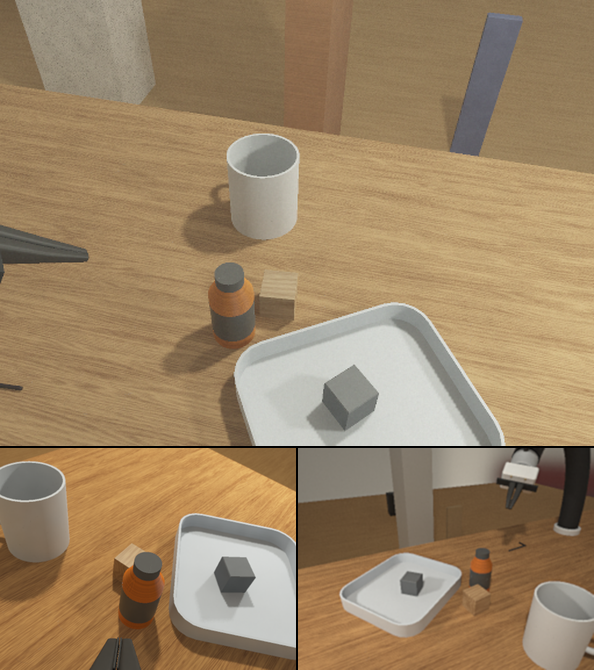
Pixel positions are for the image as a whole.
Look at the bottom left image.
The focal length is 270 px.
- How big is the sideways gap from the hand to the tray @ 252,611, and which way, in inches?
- 6.7 inches right
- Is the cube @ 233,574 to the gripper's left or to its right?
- Right
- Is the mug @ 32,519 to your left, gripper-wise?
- Yes
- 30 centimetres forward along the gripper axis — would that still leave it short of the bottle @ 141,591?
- No
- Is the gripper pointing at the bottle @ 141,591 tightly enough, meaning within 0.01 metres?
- No
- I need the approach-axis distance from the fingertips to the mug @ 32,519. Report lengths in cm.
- ~19.8 centimetres
